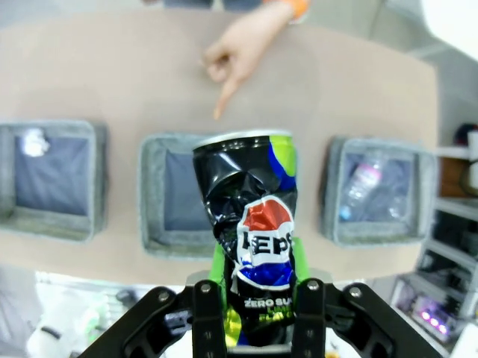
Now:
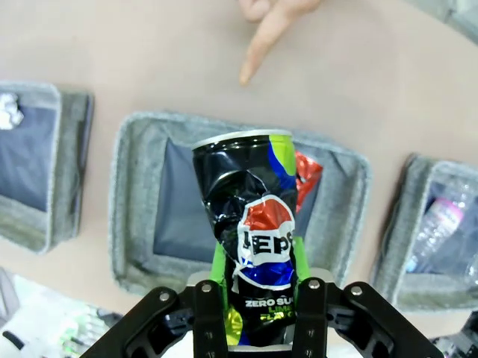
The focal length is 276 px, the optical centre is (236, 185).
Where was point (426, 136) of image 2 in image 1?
[343, 123]
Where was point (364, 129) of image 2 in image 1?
[296, 125]
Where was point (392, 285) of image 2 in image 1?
[331, 227]
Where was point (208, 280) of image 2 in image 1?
on the gripper
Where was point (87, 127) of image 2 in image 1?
[106, 148]
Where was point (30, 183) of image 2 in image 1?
[61, 195]
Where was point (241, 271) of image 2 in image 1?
moved
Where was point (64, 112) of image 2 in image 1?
[96, 139]
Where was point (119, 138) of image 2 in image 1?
[140, 152]
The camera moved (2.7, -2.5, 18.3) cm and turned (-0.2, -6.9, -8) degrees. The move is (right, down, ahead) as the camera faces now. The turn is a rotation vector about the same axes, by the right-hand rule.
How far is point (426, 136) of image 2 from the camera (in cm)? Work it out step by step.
In image 1: (343, 123)
Lens distortion: too large to triangulate
Estimated depth ~ 34.9 cm
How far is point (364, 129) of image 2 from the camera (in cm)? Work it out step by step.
In image 1: (296, 125)
Lens distortion: too large to triangulate
Estimated depth ~ 34.8 cm
